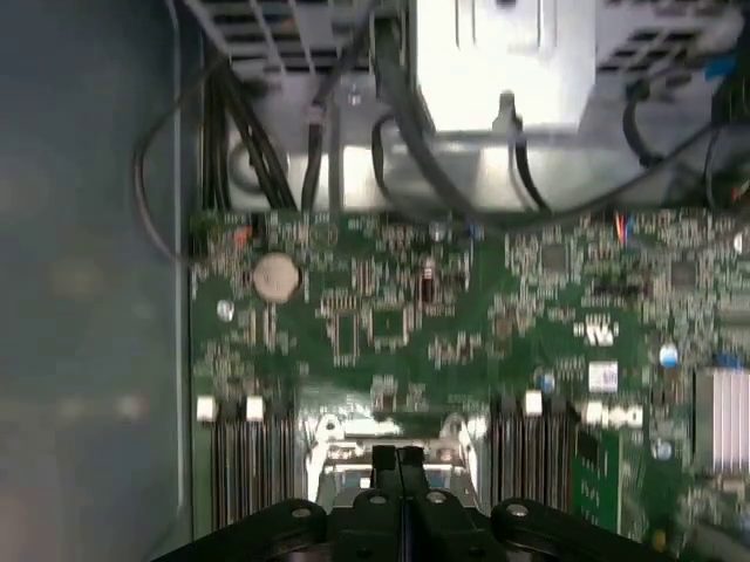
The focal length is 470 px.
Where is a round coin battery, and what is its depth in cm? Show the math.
Position in the image: (275, 276)
Edges: (258, 294), (293, 259)
Span in the image = √((293 − 258)² + (294 − 259)²) = 49 px
Physical span ≈ 2.1 cm
Distance = focal length × physical span / span in the image = 470 × 2.1 / 49 = 20.1 cm
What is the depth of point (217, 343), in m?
0.207
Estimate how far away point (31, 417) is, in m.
0.114
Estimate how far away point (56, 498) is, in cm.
12.4
